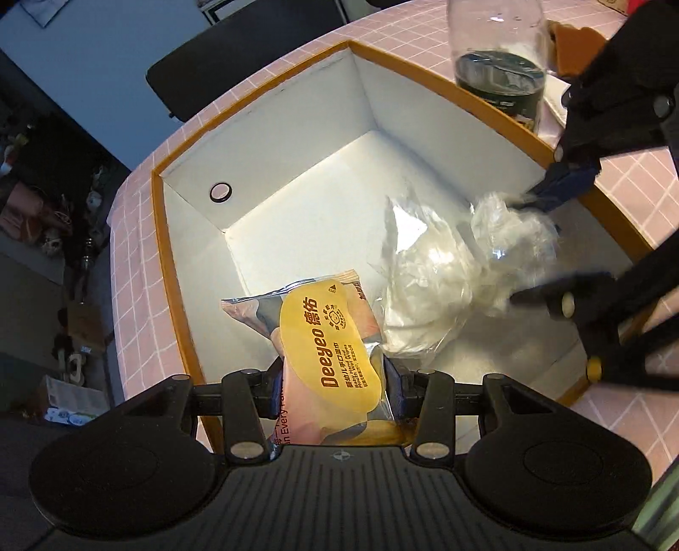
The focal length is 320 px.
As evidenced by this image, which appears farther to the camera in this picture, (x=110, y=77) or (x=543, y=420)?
(x=110, y=77)

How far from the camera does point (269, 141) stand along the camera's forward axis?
0.878 ft

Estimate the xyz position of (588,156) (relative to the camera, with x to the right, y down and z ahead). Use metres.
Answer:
(0.131, -0.067, 0.123)

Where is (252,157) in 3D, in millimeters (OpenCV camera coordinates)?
(-87, -116, 272)

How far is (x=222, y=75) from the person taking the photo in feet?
1.565

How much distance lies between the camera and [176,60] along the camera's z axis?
0.426 metres

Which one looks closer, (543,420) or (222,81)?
(543,420)

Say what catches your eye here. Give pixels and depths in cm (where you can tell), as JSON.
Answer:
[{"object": "pink checked tablecloth", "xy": [140, 296], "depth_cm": 33.2}, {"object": "white box", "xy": [296, 186], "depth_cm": 30.8}, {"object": "bag", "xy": [446, 263]}]

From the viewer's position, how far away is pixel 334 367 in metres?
0.121

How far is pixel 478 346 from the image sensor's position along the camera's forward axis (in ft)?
0.675

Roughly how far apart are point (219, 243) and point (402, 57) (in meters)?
0.351

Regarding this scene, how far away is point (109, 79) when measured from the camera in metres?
1.009

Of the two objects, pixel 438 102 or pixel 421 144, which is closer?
pixel 438 102

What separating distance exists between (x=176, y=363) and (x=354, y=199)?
0.234 metres

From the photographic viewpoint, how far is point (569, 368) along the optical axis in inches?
6.95

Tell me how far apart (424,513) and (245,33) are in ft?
2.241

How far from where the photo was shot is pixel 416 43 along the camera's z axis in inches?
14.55

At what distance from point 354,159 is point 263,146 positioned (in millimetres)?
90
